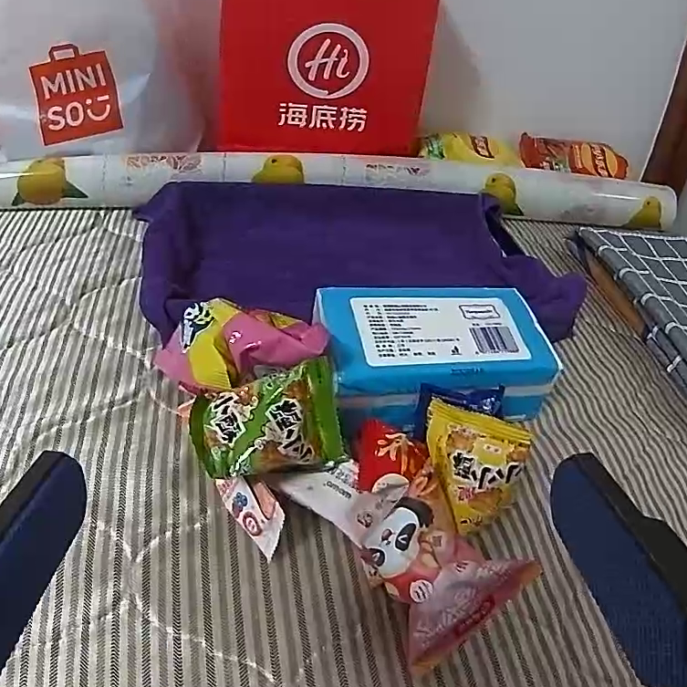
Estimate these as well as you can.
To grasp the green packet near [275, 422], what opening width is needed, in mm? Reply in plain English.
In reality, the green packet near [275, 422] is 47 millimeters wide.

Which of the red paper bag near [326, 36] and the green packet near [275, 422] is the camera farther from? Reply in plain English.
Of the pair the red paper bag near [326, 36] and the green packet near [275, 422], the one farther out is the red paper bag.

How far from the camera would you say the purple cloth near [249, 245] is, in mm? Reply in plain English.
Looking through the camera, the purple cloth near [249, 245] is about 519 millimeters away.

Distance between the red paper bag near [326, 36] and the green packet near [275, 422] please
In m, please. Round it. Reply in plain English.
distance from the red paper bag near [326, 36] to the green packet near [275, 422] is roughly 0.42 meters

